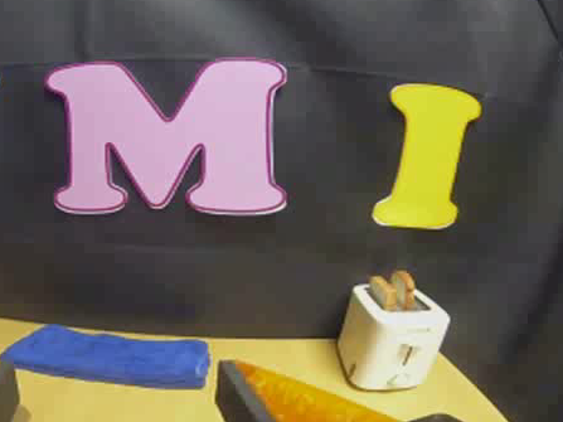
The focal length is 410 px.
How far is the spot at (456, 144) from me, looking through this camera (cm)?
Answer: 77.7 cm
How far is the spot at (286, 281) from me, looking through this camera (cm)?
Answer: 77.5 cm
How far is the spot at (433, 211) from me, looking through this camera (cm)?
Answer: 80.0 cm
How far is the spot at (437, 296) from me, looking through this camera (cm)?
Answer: 85.0 cm
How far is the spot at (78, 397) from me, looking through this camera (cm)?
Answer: 53.4 cm
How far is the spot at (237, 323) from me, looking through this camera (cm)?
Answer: 77.8 cm
